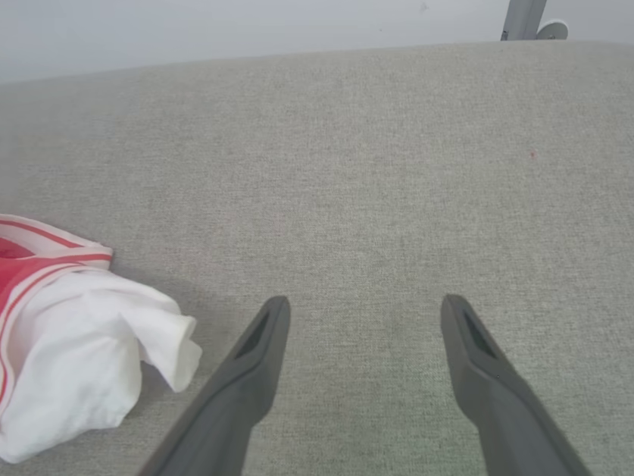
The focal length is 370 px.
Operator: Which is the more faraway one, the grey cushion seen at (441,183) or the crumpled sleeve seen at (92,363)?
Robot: the grey cushion
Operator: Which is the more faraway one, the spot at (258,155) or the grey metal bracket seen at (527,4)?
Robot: the grey metal bracket seen at (527,4)
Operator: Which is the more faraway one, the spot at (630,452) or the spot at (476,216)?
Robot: the spot at (476,216)
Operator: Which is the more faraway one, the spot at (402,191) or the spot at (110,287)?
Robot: the spot at (402,191)
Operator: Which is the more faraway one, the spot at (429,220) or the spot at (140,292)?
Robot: the spot at (429,220)
